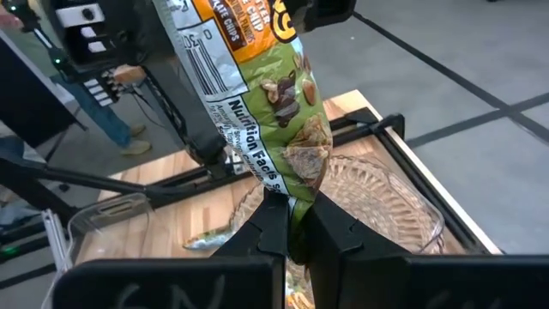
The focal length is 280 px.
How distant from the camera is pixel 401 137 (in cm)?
64.4

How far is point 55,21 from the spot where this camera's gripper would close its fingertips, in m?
0.165

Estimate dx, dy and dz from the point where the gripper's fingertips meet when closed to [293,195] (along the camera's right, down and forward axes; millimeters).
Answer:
(-4, -5, -21)

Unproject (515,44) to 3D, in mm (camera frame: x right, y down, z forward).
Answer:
(1882, -838, 2152)

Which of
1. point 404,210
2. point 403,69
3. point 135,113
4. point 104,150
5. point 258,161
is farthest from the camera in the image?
point 135,113

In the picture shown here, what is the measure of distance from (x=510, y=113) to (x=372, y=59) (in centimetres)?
119.1

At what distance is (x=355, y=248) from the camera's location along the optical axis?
61mm

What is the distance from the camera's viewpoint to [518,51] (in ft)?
6.797

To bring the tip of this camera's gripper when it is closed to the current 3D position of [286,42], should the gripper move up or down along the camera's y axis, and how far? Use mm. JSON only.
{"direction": "up", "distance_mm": 48}

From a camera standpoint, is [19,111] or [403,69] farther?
[19,111]

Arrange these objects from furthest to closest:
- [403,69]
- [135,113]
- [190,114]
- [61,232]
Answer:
[135,113] > [403,69] > [61,232] > [190,114]

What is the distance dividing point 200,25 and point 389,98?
88.14 inches

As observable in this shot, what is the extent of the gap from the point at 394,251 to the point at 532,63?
2672 millimetres

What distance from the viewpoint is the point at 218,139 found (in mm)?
597

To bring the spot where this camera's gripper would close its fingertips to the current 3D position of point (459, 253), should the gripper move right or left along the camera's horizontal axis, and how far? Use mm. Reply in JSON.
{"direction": "right", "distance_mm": 270}

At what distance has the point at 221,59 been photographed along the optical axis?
6.9cm

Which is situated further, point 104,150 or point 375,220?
point 104,150

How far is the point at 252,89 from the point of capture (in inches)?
2.88

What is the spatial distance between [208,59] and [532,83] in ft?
8.107

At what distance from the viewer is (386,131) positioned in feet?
2.028

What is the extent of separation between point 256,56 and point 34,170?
2.145 feet

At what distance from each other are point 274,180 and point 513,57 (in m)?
2.727

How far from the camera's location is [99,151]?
2559 mm

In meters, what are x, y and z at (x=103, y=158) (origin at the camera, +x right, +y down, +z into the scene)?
(-1.496, 0.054, 2.454)

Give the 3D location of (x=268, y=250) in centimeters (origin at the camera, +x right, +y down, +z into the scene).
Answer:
(-0.1, 2.1, 6.0)

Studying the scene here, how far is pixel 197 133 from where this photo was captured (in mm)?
568

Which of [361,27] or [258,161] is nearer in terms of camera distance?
[258,161]
